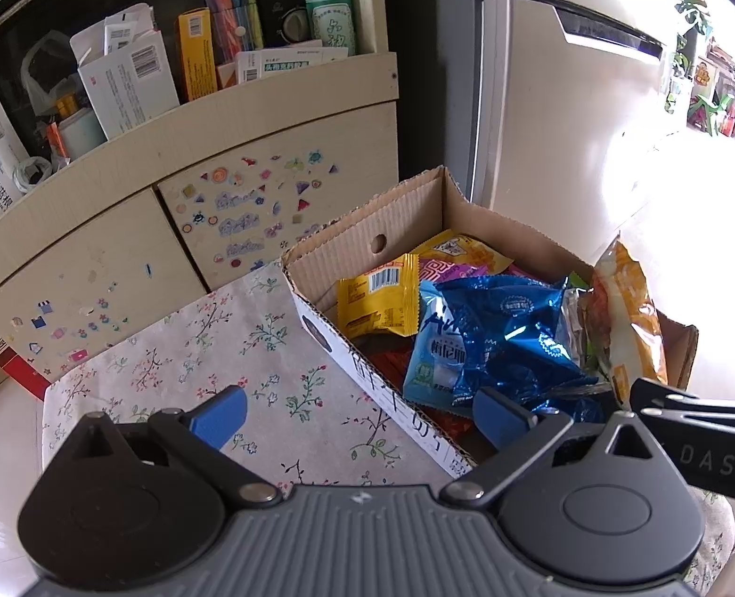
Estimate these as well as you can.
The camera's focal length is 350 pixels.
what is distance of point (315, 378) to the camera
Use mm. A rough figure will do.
293 millimeters.

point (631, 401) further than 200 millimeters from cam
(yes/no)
No.

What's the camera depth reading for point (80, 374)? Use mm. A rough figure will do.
314 millimeters.

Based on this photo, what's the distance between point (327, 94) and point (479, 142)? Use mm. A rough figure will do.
193 millimeters.

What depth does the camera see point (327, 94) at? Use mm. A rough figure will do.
309 millimeters.

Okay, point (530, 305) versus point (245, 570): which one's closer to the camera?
Point (245, 570).

